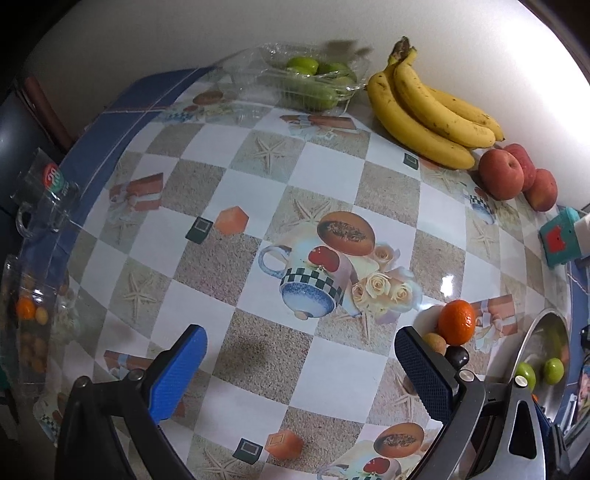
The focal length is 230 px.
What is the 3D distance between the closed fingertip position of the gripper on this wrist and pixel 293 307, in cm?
4.9

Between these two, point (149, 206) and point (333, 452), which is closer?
point (333, 452)

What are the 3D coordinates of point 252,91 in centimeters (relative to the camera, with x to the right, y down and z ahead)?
(-7.0, -25.4, 26.8)

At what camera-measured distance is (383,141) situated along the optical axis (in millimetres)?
239

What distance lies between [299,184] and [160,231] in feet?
0.482

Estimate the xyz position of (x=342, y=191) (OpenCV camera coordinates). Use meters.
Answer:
(0.042, -0.067, 0.211)

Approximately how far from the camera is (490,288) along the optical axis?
0.185 m

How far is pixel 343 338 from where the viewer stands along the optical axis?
173mm

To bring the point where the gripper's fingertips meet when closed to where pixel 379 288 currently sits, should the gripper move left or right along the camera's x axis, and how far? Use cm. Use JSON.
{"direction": "right", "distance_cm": 6.9}

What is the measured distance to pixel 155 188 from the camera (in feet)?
0.689

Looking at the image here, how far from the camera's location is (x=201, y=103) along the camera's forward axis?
0.851 ft

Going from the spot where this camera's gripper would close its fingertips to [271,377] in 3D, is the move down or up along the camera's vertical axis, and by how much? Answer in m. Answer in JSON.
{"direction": "down", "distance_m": 0.058}

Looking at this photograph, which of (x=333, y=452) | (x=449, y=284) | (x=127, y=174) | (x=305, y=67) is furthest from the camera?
(x=305, y=67)

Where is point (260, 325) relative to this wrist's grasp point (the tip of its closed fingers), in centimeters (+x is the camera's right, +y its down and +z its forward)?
(-3.1, 1.8, 4.4)

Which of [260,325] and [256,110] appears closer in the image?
[260,325]

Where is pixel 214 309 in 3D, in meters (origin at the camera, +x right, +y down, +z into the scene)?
(-0.071, 0.041, 0.176)

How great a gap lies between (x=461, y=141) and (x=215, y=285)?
318mm

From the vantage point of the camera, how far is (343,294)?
18.3 cm

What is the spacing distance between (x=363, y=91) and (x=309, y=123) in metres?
0.140

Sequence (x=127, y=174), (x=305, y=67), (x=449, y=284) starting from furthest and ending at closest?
(x=305, y=67) > (x=127, y=174) > (x=449, y=284)

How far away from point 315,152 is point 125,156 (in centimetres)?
26.2

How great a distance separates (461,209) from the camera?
0.211 m

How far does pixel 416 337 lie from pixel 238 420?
0.498 feet

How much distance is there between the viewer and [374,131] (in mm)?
247

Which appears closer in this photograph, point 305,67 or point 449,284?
point 449,284

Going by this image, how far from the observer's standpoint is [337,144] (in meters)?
0.230

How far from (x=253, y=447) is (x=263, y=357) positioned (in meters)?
0.085
